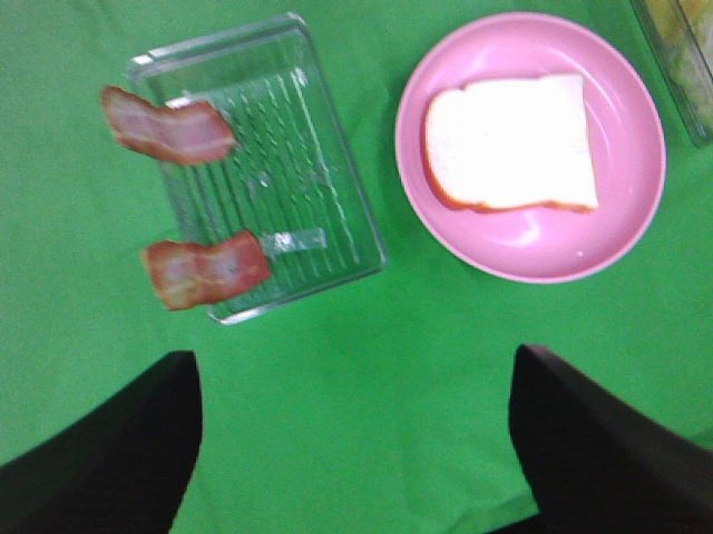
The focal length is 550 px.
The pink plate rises 3.5 cm from the table.
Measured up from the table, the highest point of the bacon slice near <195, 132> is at 9.9 cm.
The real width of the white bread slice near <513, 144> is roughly 13.0 cm.
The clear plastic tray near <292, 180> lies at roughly 44.7 cm from the camera.
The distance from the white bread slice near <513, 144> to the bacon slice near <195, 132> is 25.3 cm.
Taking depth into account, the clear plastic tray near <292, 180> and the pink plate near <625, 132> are 27.6 cm apart.
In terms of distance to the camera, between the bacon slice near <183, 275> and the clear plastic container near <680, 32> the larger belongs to the clear plastic container.
